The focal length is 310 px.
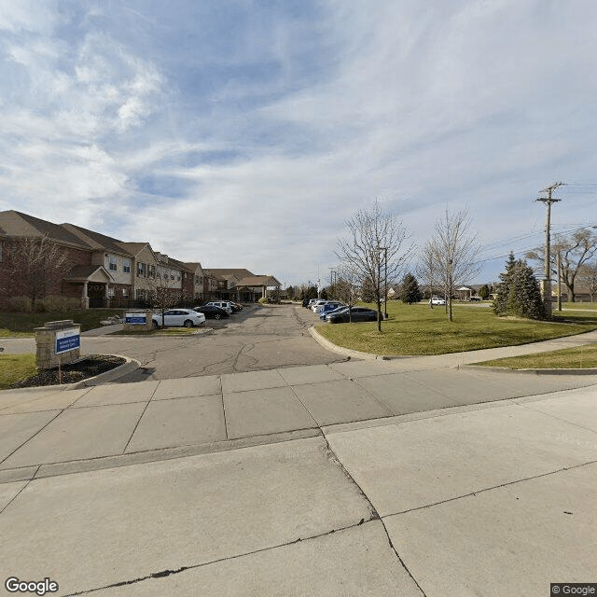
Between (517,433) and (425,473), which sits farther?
(517,433)

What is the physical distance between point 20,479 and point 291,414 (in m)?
3.82

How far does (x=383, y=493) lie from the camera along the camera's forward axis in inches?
133

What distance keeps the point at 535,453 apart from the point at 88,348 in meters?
15.5

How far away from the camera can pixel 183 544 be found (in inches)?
107

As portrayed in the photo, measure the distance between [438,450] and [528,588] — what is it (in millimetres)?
2144

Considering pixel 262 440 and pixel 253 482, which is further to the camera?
pixel 262 440

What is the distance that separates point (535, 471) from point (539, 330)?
14543 mm

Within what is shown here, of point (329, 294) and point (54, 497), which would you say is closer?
point (54, 497)

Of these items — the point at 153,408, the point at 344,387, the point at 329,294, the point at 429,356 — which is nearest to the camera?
the point at 153,408

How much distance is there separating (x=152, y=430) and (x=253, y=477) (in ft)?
7.63

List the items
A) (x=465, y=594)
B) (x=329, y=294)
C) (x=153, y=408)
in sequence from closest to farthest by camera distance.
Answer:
(x=465, y=594) → (x=153, y=408) → (x=329, y=294)

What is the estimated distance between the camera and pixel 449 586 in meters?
2.23

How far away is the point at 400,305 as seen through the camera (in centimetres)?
4600

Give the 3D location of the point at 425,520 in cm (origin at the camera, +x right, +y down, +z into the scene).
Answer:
(121, 210, 294)

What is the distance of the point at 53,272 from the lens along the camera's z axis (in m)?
25.2

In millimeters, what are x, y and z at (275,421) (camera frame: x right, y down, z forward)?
(-400, 2147, 5434)

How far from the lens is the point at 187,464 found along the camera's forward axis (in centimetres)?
414

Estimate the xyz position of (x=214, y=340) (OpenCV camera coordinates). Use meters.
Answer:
(-4.28, 2.15, 15.75)

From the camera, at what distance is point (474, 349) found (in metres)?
11.5

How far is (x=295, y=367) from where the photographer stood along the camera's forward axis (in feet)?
31.1

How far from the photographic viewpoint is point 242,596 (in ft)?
7.13

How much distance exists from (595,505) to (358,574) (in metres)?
2.64
